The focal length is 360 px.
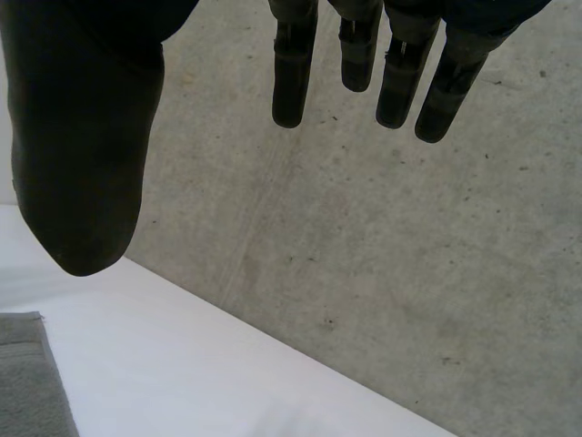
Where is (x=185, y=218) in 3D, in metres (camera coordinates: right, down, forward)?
(-0.213, 0.007, 0.746)

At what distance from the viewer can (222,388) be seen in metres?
0.472

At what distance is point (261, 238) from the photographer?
27.42 inches

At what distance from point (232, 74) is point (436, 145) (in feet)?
1.367

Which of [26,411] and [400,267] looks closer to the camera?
[26,411]

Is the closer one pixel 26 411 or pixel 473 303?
pixel 26 411

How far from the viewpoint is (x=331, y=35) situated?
666 mm

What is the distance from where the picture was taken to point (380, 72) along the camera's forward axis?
638mm

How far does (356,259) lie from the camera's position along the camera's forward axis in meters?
0.643

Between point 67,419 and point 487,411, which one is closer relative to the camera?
point 67,419

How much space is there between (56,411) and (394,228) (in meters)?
0.523

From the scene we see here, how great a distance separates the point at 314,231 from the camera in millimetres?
667

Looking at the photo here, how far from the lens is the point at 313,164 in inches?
26.39

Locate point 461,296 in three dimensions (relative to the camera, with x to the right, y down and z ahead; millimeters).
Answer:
(289, 134, 592)

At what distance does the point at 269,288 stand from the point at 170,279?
8.64 inches

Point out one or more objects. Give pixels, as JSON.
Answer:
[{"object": "towel", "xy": [28, 381]}]

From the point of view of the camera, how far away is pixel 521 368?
0.564m

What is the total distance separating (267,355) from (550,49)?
2.211ft
